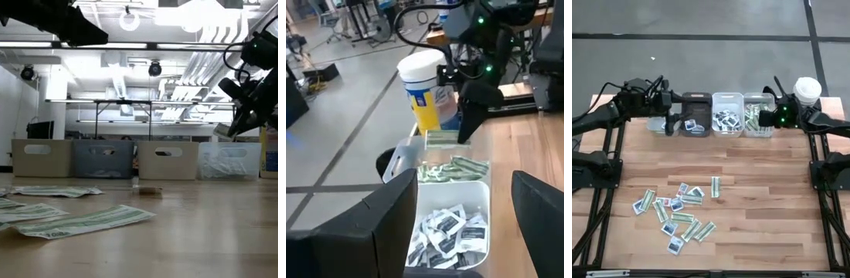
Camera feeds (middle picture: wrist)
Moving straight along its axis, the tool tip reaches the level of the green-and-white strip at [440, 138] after 41 centimetres.
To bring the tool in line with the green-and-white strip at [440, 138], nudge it left.
